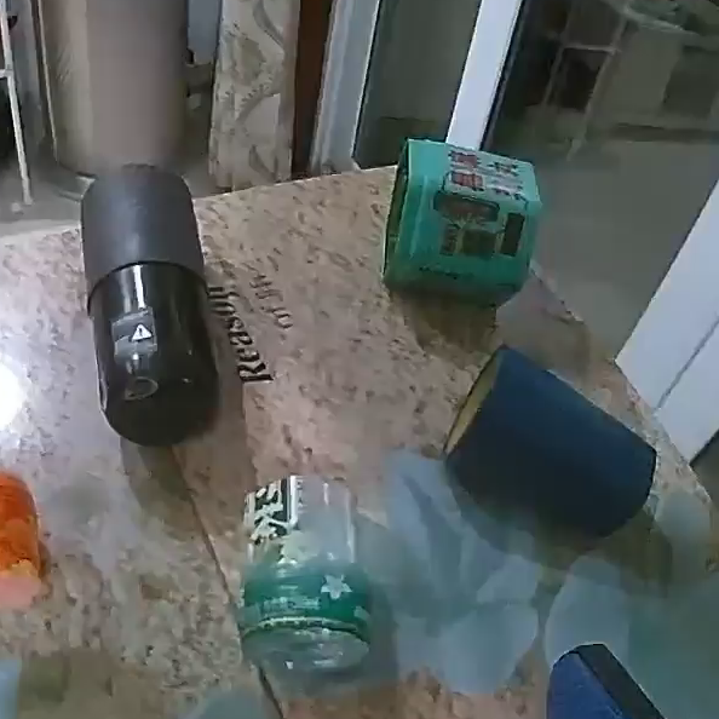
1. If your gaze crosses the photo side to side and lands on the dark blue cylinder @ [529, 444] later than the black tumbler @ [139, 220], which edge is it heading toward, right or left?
Right.
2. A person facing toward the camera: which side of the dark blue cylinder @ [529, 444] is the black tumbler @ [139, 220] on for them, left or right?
Right.
